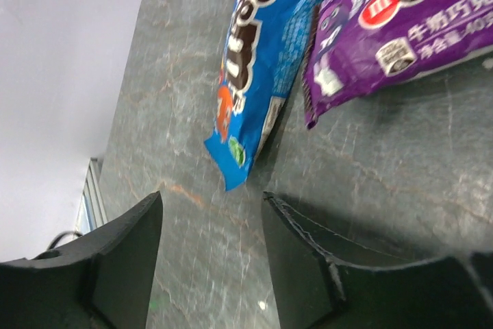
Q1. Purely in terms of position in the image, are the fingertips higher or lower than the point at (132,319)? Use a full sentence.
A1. In the image, the fingertips appear higher than the point at (132,319).

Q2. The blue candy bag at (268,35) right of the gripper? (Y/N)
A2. Y.

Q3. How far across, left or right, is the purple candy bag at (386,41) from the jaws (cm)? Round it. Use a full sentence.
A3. I need to move sideways to line up with the purple candy bag at (386,41), and the move is 5cm to the right.

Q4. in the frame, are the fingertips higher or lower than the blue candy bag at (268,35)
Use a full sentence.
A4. In the frame, the fingertips appear lower than the blue candy bag at (268,35).

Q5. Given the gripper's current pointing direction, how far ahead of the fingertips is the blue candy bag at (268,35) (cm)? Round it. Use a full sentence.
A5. Looking down the gripper's axis, the fingertips are behind the blue candy bag at (268,35) by 5cm.

